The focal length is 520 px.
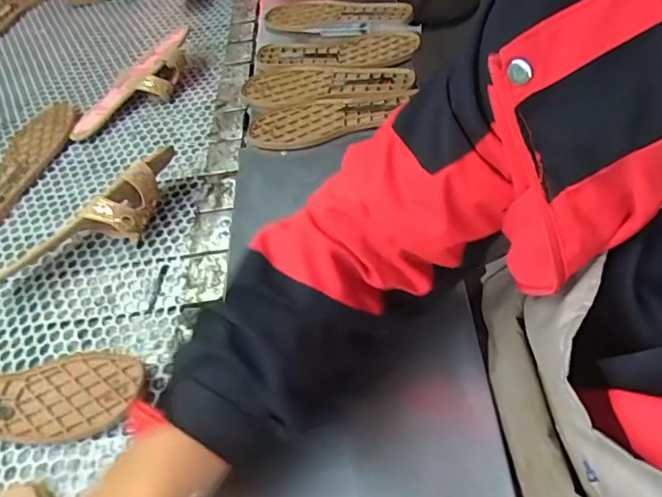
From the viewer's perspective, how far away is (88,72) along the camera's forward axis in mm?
917

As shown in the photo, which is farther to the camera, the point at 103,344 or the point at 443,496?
the point at 103,344

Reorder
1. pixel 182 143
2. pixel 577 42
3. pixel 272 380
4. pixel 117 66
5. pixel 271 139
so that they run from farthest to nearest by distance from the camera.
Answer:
pixel 117 66
pixel 182 143
pixel 271 139
pixel 272 380
pixel 577 42

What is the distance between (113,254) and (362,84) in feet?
1.250

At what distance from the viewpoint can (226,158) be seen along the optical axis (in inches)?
27.97

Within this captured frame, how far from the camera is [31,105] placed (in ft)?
2.813

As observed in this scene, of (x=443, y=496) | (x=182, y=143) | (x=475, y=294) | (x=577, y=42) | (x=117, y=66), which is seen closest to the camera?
(x=577, y=42)

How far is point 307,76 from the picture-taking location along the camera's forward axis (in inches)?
28.97

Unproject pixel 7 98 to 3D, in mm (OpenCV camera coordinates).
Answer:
(-519, -244, 874)

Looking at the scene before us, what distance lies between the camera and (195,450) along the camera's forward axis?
352mm

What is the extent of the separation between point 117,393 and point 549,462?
0.387 metres

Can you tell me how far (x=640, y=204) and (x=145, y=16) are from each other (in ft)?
3.294

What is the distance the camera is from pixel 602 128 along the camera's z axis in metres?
0.210

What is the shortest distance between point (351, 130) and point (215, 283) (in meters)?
0.256

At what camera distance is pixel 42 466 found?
0.494m

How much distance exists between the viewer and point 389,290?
1.321ft

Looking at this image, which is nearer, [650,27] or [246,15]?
[650,27]

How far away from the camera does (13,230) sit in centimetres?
68.2

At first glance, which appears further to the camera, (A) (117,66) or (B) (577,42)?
(A) (117,66)

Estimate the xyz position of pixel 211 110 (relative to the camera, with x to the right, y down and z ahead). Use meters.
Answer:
(-0.175, -0.204, 0.772)

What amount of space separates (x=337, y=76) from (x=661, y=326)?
58.3 cm

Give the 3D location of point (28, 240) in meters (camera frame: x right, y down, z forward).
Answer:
(-0.371, -0.012, 0.674)

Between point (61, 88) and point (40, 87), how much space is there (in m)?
0.033
